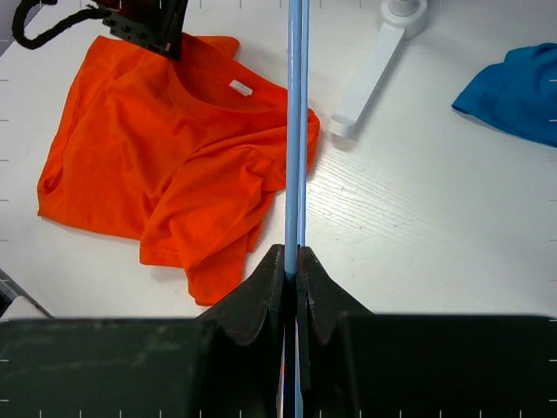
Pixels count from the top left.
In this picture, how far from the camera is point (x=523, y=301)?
Looking through the camera, point (x=523, y=301) is about 359 mm away.

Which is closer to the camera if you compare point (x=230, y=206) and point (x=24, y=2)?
Comparing how far point (x=230, y=206) and point (x=24, y=2) are from the camera, the nearer is point (x=24, y=2).

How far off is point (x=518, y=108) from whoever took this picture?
Relative to the camera, point (x=518, y=108) sits at a depth of 389 mm.

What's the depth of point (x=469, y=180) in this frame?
From the viewpoint of this photo, point (x=469, y=180) is 407 mm away.

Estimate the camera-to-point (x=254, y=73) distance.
Point (x=254, y=73) is at a depth of 483 mm.

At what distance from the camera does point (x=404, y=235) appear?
Along the camera's viewing axis, point (x=404, y=235) is 406 mm out.

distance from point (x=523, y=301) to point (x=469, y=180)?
Measured in 3D, the distance from point (x=523, y=301) to point (x=469, y=180) is 128 mm.

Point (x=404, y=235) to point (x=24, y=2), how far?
distance from point (x=404, y=235) to point (x=24, y=2) is roughly 393 mm

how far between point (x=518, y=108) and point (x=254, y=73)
The direct distance between point (x=518, y=108) and point (x=254, y=73) works out to 297 mm.

